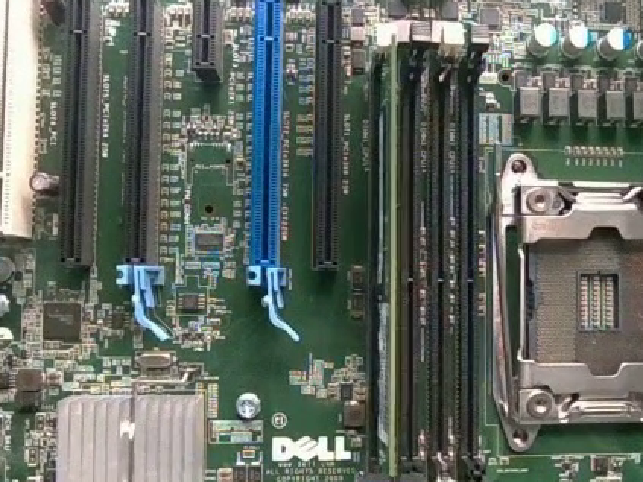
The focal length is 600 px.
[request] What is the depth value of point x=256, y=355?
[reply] around 20.6 centimetres
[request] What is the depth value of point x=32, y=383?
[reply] around 20.2 centimetres
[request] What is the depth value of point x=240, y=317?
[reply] around 20.7 centimetres
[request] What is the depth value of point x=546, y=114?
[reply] around 21.1 centimetres
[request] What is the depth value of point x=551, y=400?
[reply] around 20.0 centimetres
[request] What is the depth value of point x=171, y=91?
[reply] around 21.4 centimetres
